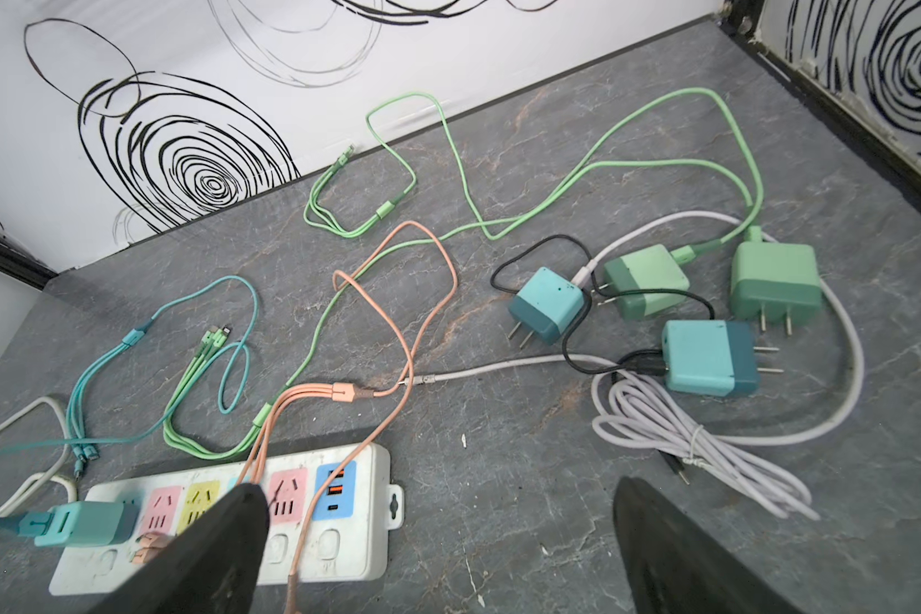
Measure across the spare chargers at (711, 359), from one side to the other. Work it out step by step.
Physical size ≈ 4.4 cm
Opposite edges: (711, 320), (711, 396)
Size in pixels = 396 - 320 = 76 px
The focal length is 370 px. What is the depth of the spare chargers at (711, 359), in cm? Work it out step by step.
Depth = focal length * physical size / size in pixels = 370 * 4.4 / 76 = 21.4 cm
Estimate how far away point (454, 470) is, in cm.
27.4
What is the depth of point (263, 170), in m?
0.600
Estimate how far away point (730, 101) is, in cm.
35.5
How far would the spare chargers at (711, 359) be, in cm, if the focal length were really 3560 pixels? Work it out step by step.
Depth = focal length * physical size / size in pixels = 3560 * 4.4 / 76 = 206.1 cm
